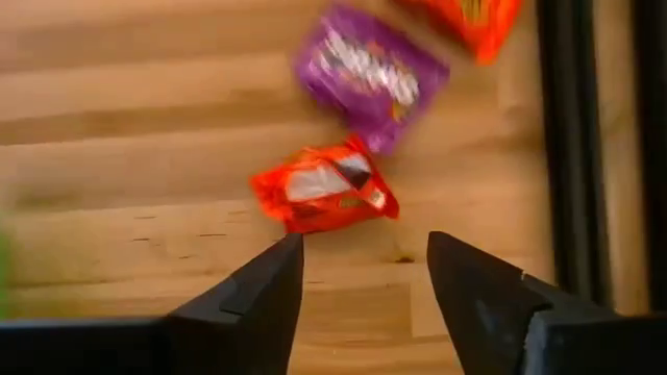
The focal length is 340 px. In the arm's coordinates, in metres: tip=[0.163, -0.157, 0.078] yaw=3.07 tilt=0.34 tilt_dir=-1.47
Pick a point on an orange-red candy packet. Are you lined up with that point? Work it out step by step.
Orange-red candy packet: pixel (325, 192)
Going straight down, the gripper lands at: (369, 219)
Offset right in the image ≈ -0.024 m
Offset up in the image ≈ 0.015 m
Image right, in the arm's axes = (cos(yaw), sin(yaw)) = (cos(3.07), sin(3.07)) = (-0.997, 0.072)
Image up, in the arm's axes = (-sin(yaw), cos(yaw)) = (-0.072, -0.997)
Move = offset right · image right + offset up · image up = -0.024 · (-0.997, 0.072) + 0.015 · (-0.072, -0.997) = (0.023, -0.017) m
New position = tip + move = (0.163, -0.157) + (0.023, -0.017) = (0.186, -0.174) m
Distance to move = √(0.023² + (-0.017)²) = 0.029 m
Lined up (within 0.02 m)? 0.029 ≥ 0.02, so no
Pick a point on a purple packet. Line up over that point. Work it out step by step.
Purple packet: pixel (369, 74)
Going straight down, the gripper lands at: (369, 219)
Offset right in the image ≈ 0.000 m
Offset up in the image ≈ 0.081 m
Image right, in the arm's axes = (cos(yaw), sin(yaw)) = (cos(3.07), sin(3.07)) = (-0.997, 0.072)
Image up, in the arm's axes = (-sin(yaw), cos(yaw)) = (-0.072, -0.997)
Move = offset right · image right + offset up · image up = 0.000 · (-0.997, 0.072) + 0.081 · (-0.072, -0.997) = (-0.006, -0.081) m
New position = tip + move = (0.163, -0.157) + (-0.006, -0.081) = (0.157, -0.238) m
Distance to move = √((-0.006)² + (-0.081)²) = 0.081 m
Lined up to begin with (within 0.02 m)? 0.081 ≥ 0.02, so no
